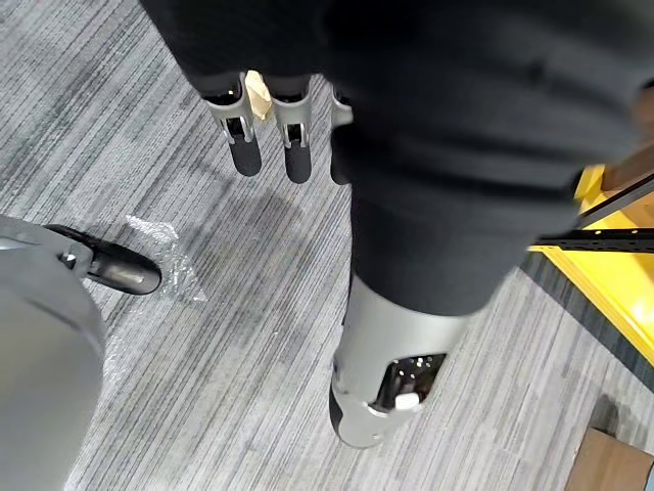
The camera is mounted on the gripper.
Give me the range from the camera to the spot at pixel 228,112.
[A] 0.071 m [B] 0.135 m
B
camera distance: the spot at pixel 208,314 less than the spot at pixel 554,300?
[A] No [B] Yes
B
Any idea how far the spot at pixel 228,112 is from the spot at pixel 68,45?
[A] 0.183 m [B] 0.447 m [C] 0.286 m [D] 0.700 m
D
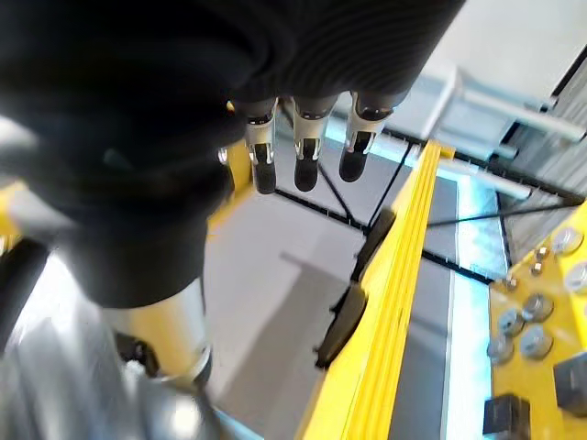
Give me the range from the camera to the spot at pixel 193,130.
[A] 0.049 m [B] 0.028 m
A
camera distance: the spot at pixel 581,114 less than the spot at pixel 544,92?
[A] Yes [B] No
A
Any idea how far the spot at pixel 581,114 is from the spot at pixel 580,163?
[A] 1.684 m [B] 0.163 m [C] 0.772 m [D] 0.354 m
D
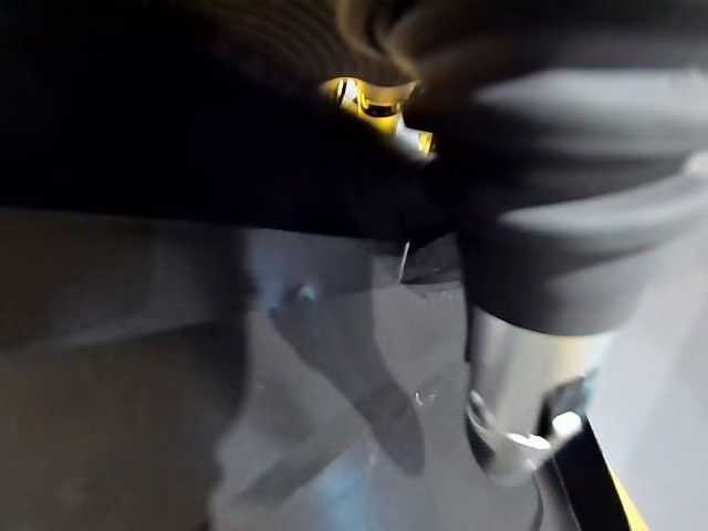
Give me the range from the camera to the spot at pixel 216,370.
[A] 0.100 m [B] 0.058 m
A
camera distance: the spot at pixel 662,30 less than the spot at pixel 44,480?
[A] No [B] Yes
B
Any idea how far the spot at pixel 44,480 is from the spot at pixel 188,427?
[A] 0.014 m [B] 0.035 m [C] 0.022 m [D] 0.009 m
B
